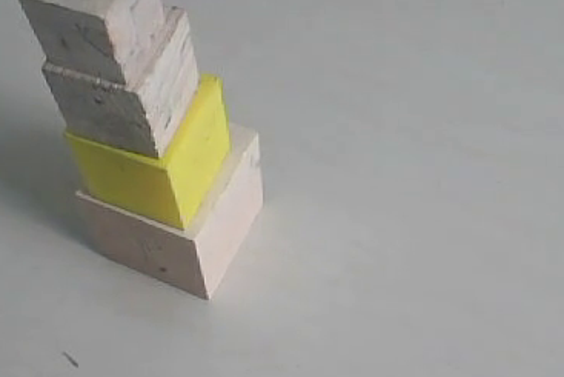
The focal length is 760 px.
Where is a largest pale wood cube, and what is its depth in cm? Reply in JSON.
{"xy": [172, 234], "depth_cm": 41.6}
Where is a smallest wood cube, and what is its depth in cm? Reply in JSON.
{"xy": [96, 3], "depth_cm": 29.4}
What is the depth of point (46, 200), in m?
0.53
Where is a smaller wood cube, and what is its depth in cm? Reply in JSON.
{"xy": [128, 99], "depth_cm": 32.5}
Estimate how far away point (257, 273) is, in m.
0.48
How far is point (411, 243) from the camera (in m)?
0.48
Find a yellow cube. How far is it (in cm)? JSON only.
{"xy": [155, 165], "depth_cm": 36.4}
